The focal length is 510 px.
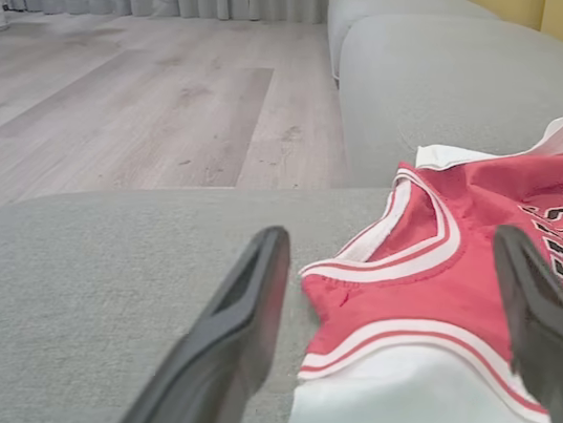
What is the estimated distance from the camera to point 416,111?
26.06 inches

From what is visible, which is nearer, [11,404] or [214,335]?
[214,335]

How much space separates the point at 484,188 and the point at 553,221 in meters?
0.053

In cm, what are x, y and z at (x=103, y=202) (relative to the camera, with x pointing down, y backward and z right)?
(-0.7, -41.8, -13.1)

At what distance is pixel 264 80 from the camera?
2.131m

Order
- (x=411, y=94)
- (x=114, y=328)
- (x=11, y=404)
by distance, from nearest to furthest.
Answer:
(x=11, y=404) < (x=114, y=328) < (x=411, y=94)

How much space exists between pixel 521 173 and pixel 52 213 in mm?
336

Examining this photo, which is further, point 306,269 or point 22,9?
point 22,9

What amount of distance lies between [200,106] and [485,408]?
67.87 inches

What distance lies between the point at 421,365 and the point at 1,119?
1798 mm

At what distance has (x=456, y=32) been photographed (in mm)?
1113

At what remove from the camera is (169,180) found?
4.240 feet

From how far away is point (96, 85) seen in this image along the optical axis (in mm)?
2046

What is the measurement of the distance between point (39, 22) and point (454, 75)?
10.216 ft

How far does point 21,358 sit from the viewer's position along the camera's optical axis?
10.03 inches

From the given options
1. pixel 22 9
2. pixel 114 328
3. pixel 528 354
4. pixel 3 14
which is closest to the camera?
pixel 528 354

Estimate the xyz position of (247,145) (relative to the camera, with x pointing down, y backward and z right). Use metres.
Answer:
(-0.186, -1.486, -0.089)

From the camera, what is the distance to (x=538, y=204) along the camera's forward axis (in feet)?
1.141

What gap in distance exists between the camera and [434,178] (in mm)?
369

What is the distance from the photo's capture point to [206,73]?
2.209 m

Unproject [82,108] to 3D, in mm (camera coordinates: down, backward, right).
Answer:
(-332, -1793, -626)

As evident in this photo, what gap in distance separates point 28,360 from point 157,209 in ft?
0.510
